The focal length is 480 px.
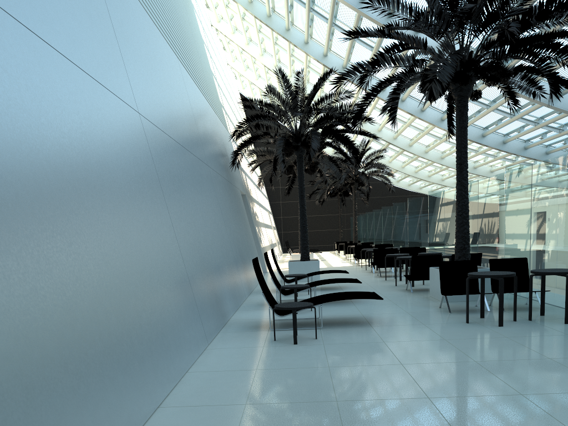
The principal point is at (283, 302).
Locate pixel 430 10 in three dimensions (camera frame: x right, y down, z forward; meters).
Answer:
(2.49, -4.97, 8.21)

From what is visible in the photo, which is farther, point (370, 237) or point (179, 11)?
point (370, 237)

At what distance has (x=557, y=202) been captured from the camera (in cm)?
853

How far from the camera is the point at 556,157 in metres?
8.51

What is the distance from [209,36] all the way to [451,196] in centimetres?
1505

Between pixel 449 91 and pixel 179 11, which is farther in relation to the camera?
pixel 179 11

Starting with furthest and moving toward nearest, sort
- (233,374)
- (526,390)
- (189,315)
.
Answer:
1. (189,315)
2. (233,374)
3. (526,390)

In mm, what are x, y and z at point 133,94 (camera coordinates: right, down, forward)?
(-2004, -2782, 6437)

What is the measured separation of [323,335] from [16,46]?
504 cm

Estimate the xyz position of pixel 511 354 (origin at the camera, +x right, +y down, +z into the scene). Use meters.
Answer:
(2.66, 0.60, 5.66)

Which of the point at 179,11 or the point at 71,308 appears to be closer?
the point at 71,308

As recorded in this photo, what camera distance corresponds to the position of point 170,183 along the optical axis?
23.5ft

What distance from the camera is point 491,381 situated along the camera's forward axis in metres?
4.71

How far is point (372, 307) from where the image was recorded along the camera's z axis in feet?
31.5

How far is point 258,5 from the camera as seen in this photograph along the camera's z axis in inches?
805

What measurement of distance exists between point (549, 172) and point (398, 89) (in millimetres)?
3131

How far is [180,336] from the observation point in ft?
18.6

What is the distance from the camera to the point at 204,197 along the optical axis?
387 inches

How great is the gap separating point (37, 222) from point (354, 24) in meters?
16.5

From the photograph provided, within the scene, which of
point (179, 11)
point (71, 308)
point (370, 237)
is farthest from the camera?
point (370, 237)

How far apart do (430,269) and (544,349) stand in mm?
4990

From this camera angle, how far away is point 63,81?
4231mm

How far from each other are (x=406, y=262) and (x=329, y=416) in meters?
10.00
